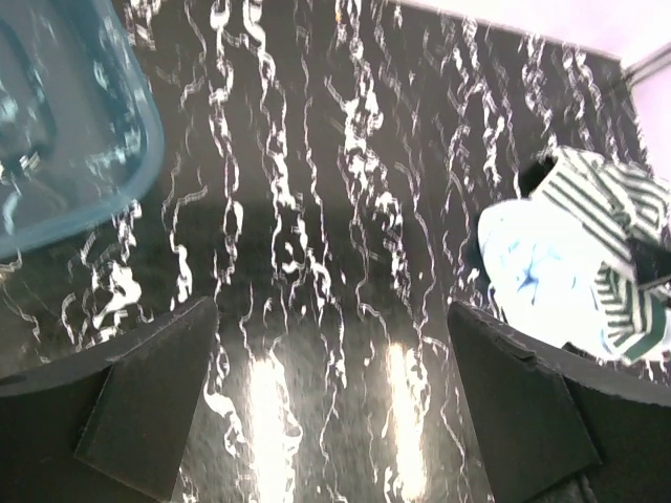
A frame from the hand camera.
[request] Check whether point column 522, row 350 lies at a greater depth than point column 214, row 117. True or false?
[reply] False.
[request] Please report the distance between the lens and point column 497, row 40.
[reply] 26.0 in.
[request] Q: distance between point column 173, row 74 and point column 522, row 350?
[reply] 18.2 in.
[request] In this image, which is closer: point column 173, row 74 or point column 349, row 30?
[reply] Point column 173, row 74.
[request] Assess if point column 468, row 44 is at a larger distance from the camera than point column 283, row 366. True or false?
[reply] True.
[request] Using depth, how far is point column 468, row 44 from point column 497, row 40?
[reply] 2.7 in.
